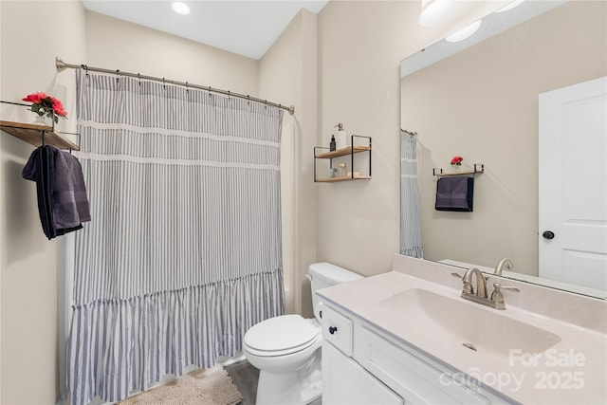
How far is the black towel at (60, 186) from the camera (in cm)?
104.2
